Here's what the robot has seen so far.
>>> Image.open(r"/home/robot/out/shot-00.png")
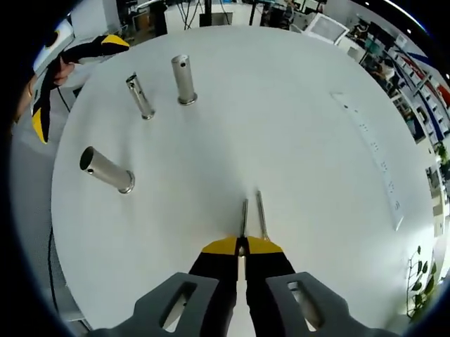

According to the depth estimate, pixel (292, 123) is 19 cm from the camera.
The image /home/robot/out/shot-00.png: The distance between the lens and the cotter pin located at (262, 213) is 14 cm.
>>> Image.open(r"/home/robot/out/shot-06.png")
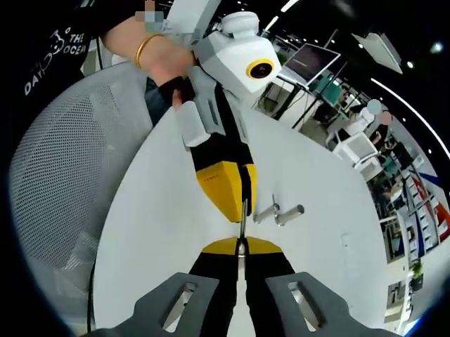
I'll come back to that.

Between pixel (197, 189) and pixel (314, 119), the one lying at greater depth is pixel (314, 119).
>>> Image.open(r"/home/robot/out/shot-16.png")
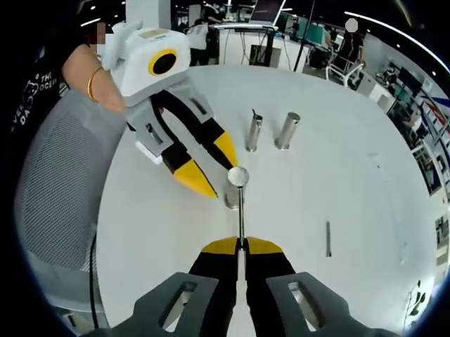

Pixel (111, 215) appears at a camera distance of 16 cm.
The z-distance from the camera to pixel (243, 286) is 13 cm.
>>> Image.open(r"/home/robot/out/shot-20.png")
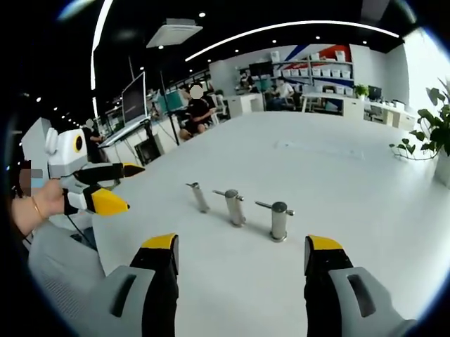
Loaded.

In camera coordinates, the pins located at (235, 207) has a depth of 21 cm.
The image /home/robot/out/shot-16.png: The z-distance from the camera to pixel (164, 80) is 11 cm.
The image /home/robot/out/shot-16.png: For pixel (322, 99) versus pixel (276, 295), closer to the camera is pixel (276, 295).
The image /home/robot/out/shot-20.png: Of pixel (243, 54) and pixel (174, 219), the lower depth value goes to pixel (174, 219).
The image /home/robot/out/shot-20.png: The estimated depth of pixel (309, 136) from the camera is 51 cm.
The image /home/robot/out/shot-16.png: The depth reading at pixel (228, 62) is 158 cm.
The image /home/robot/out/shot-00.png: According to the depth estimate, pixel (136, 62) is 23 cm from the camera.
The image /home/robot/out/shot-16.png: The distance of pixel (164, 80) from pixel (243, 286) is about 24 cm.
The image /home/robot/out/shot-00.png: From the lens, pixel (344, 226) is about 14 cm away.
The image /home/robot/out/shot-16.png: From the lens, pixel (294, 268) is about 15 cm away.
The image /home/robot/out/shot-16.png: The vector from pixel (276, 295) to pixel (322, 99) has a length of 51 cm.
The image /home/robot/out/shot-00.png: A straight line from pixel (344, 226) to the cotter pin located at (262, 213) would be 12 cm long.
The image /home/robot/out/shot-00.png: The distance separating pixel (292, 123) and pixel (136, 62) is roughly 38 cm.
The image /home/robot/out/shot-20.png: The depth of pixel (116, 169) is 21 cm.
